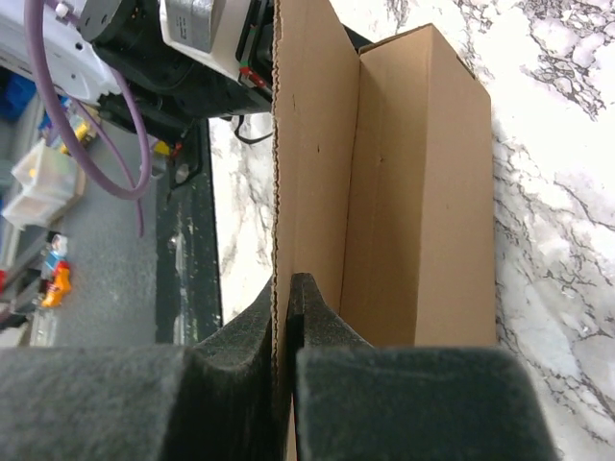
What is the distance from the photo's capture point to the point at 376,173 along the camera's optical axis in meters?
0.209

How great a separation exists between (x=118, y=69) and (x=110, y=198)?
518mm

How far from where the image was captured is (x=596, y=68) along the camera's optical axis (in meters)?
0.253

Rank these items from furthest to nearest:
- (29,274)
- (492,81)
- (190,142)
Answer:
(29,274) > (190,142) > (492,81)

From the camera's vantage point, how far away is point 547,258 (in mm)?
241

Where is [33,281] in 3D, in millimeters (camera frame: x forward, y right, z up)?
(840, -621, -111)

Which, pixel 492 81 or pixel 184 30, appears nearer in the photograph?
pixel 184 30

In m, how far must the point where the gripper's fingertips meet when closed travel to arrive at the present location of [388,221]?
0.074

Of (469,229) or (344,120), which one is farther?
(469,229)

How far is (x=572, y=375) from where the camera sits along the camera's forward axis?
0.218m

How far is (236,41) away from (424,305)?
7.38 inches

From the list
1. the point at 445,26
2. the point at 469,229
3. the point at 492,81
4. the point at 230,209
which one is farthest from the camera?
the point at 230,209

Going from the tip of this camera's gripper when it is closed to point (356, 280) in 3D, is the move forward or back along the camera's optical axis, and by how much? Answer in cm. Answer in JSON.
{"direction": "forward", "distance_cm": 5.4}

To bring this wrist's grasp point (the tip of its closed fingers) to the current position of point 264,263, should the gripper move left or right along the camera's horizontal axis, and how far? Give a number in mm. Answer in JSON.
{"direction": "left", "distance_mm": 41}

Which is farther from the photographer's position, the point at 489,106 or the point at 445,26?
the point at 445,26

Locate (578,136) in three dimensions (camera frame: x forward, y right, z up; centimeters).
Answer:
(24.9, 17.9, 6.3)

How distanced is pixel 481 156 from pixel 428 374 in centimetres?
25.7

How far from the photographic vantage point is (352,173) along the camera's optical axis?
0.217 metres

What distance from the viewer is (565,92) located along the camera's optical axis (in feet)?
0.856

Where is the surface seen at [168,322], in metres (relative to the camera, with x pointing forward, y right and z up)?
(0.484, -0.181, -0.116)

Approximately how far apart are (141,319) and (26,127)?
2.297 meters

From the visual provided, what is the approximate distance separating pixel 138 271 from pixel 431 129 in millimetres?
503

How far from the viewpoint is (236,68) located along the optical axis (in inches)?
9.22

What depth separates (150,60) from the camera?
0.837ft

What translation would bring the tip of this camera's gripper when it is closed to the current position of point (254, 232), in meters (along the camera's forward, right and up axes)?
(0.279, -0.056, 0.018)

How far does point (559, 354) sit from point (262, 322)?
215 millimetres

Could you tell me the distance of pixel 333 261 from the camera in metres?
0.192
